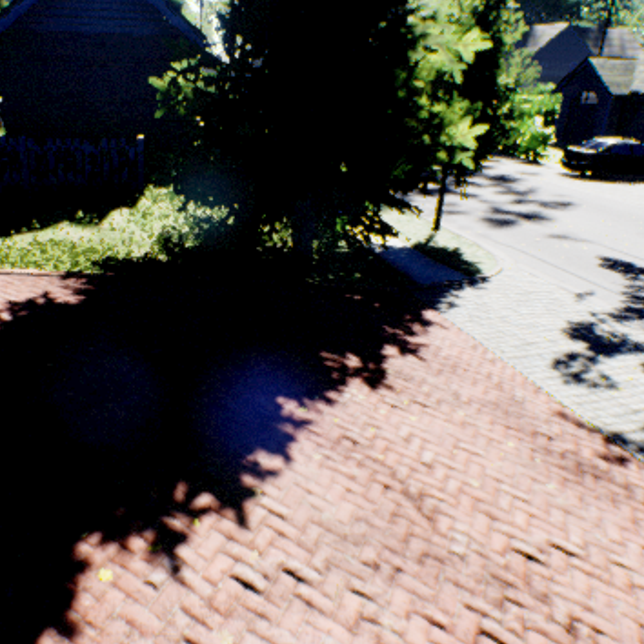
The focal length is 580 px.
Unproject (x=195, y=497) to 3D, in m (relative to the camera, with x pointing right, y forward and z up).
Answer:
(-1.19, 5.30, -1.60)

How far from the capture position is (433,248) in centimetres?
1546

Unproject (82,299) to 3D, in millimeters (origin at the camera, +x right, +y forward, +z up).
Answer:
(-3882, 8898, 374)

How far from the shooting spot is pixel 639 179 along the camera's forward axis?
28.7 meters

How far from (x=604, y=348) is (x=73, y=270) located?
9324 millimetres

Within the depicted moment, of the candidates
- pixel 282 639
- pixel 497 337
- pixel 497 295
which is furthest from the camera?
pixel 497 295

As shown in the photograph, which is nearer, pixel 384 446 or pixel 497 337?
pixel 384 446

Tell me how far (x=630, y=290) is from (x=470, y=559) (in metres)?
10.2

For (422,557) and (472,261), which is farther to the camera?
(472,261)

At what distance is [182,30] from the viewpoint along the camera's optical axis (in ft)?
47.9

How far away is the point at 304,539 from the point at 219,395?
7.88ft

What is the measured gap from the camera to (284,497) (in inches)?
221

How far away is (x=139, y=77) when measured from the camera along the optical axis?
49.6 ft

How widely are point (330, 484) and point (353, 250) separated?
9685mm

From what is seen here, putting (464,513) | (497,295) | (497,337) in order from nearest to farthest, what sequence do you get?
(464,513) < (497,337) < (497,295)

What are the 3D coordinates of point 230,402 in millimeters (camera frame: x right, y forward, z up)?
(-1143, 6962, -961)

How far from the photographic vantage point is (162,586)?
4.32 meters

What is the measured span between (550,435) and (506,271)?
699 cm

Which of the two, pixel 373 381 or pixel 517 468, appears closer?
pixel 517 468

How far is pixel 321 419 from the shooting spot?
7092 mm

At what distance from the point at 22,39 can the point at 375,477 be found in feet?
46.7

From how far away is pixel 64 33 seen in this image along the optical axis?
14.0m

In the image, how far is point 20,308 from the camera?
8.14 m
